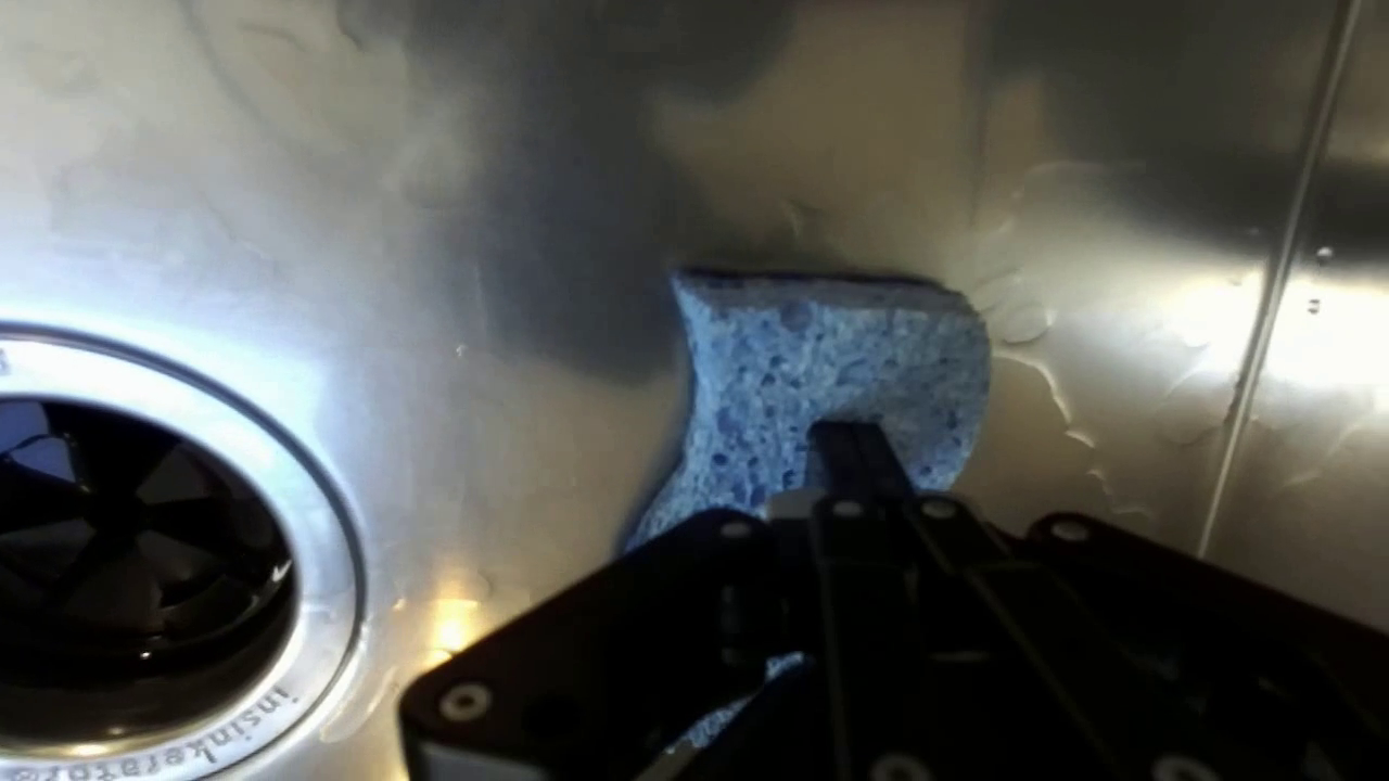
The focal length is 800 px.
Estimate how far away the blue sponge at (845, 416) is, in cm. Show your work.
Actual size ~ 6.6 cm
Endpoints: (689, 411), (981, 421)
Size in pixels = sqrt((981 - 689)**2 + (421 - 411)**2) = 292 px
Distance from the camera = focal length * actual size / size in pixels = 800 * 6.6 / 292 = 18.1 cm
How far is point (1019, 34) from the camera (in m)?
0.157
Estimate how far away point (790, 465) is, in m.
0.174
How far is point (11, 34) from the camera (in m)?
0.122
